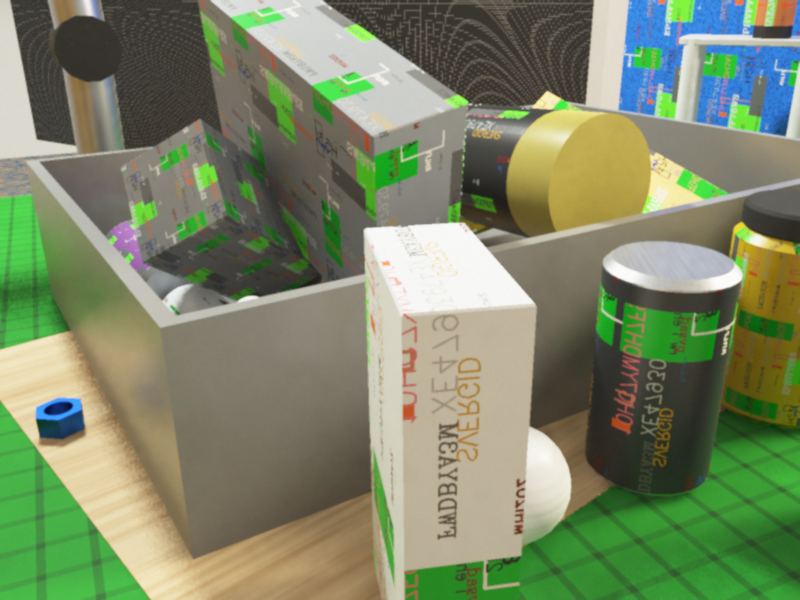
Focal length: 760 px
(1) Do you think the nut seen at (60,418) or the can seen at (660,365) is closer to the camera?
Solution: The can.
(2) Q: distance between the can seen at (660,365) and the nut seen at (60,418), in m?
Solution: 0.341 m.
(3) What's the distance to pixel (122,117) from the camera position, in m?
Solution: 4.396 m.
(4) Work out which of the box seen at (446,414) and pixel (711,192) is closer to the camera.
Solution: The box seen at (446,414).
